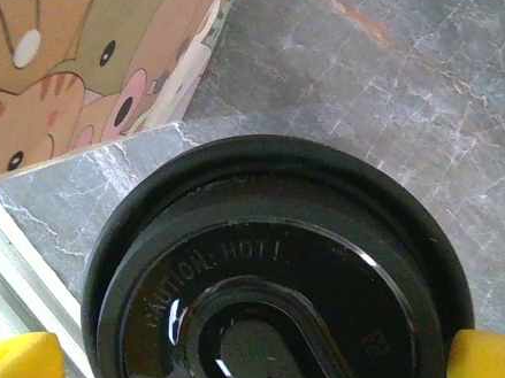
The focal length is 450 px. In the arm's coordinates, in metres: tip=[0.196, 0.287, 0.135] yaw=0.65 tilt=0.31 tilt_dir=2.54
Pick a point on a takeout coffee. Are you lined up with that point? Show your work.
Takeout coffee: at (272, 315)
Spot straight below the gripper: (255, 352)
Offset right in the image ≈ 0.004 m
Offset up in the image ≈ 0.010 m
Image right, in the arm's axes = (cos(yaw), sin(yaw)) = (cos(0.65), sin(0.65)) = (0.796, 0.605)
Image up, in the arm's axes = (-sin(yaw), cos(yaw)) = (-0.605, 0.796)
Move = offset right · image right + offset up · image up = 0.004 · (0.796, 0.605) + 0.010 · (-0.605, 0.796) = (-0.003, 0.010) m
Goal = tip + move = (0.196, 0.287) + (-0.003, 0.010) = (0.193, 0.297) m
Length of the move = √((-0.003)² + 0.010²) = 0.010 m
Lined up (within 0.02 m)? 0.010 < 0.02, so yes
